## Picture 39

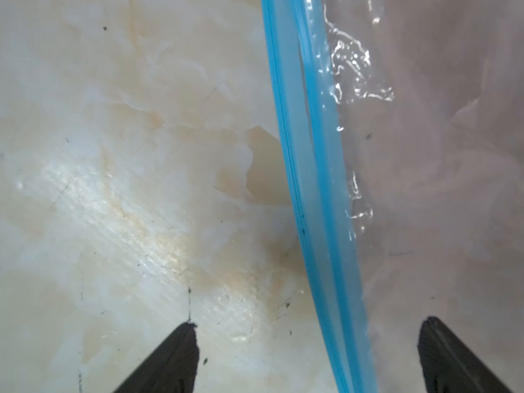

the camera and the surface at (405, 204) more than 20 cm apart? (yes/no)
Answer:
no
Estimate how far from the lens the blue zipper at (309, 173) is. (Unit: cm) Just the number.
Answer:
12.6
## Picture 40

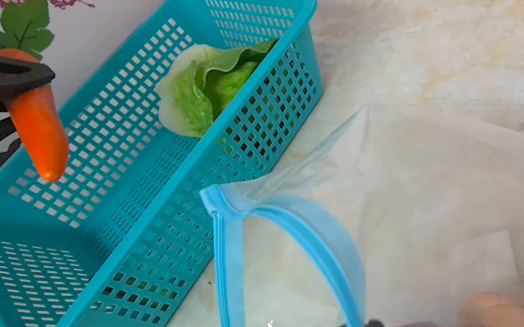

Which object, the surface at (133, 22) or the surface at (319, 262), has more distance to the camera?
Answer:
surface at (133, 22)
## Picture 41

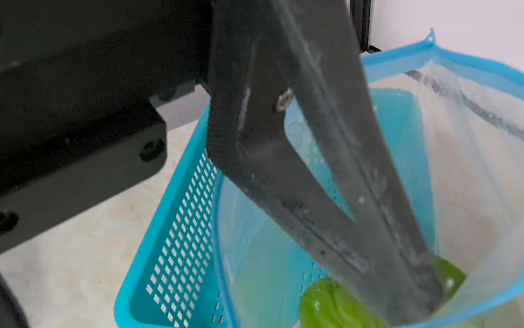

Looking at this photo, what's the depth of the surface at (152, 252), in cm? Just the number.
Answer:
38.1
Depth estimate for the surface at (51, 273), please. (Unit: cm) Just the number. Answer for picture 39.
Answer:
13.4
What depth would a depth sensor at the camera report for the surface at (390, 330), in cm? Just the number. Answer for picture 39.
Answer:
14.3
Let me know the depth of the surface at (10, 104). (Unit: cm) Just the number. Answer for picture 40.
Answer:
35.3
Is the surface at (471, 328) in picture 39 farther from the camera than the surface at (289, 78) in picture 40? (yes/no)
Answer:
no
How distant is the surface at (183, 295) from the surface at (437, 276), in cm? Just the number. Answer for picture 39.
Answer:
11.9
